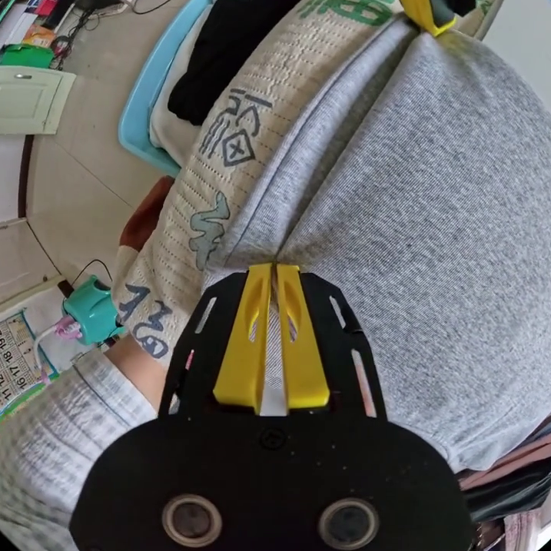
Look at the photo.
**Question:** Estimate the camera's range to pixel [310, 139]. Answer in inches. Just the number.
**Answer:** 4.0

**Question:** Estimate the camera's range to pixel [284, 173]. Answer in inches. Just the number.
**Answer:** 4.4

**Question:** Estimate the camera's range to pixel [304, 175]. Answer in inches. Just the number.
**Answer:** 4.4

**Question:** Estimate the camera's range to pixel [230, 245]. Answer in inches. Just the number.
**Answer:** 5.3

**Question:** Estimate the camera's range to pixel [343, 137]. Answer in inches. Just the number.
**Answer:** 4.0

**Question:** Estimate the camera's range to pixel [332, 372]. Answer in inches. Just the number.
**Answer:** 2.6

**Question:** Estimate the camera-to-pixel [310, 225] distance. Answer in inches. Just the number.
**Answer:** 4.7

